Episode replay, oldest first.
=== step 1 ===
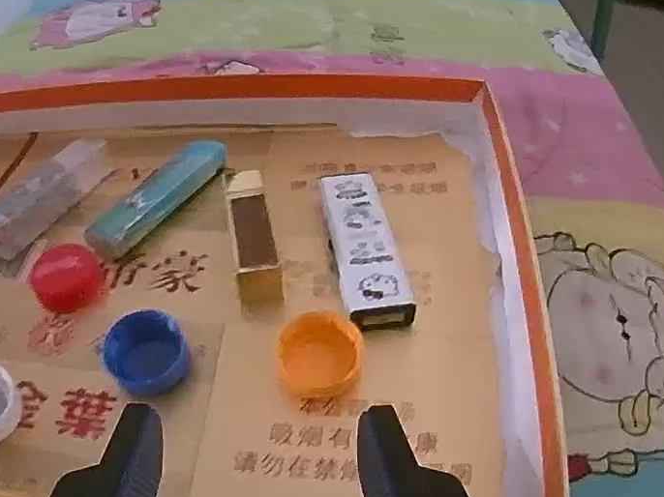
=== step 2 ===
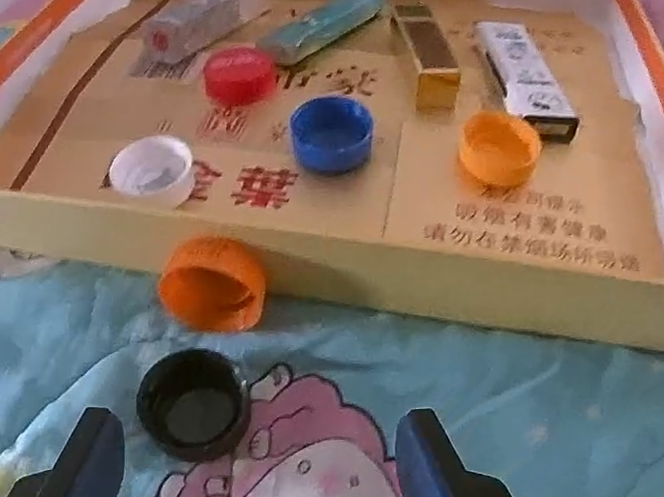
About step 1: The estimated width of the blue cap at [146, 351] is 3 centimetres.
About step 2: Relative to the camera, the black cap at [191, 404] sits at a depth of 16 centimetres.
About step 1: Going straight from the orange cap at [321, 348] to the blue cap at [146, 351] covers 6 centimetres.
